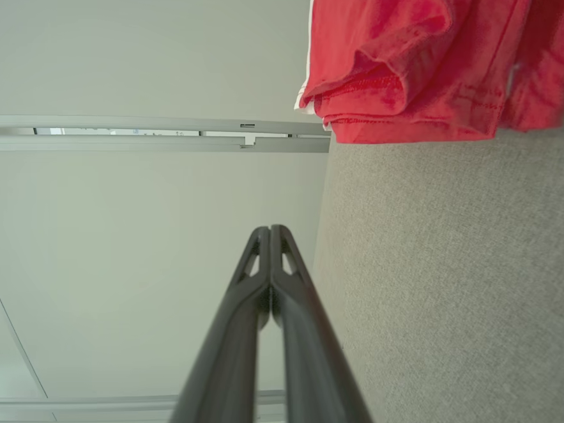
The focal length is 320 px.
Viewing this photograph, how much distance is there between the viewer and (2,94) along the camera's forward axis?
61.0 cm

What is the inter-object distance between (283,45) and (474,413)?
706mm

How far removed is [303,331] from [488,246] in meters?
0.157

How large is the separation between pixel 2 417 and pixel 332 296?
51.94 inches

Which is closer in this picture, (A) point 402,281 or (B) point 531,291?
(B) point 531,291

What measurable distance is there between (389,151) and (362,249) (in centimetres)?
10.7

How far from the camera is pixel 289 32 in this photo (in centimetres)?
68.0

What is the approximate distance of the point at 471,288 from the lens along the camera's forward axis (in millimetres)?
193

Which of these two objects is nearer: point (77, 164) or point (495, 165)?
point (495, 165)

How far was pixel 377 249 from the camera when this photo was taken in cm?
29.9

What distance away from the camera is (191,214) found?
32.08 inches

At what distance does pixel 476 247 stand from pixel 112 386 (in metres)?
1.227

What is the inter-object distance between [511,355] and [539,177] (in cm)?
9.3

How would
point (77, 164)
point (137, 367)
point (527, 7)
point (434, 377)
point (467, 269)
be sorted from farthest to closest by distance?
point (137, 367)
point (77, 164)
point (434, 377)
point (467, 269)
point (527, 7)

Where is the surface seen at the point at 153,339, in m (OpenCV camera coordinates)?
(-0.406, 0.406, 0.967)

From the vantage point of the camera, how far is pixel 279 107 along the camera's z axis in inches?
29.41

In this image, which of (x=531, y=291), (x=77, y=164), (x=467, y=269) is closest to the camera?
(x=531, y=291)

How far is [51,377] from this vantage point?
964 millimetres

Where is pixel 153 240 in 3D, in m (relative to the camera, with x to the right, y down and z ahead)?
(-0.344, 0.078, 0.822)

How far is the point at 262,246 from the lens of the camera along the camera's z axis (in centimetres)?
9.4

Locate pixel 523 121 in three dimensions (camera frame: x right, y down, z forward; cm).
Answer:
(10.3, -3.8, 13.8)

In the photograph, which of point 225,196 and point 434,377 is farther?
point 225,196

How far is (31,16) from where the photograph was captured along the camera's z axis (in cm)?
56.5
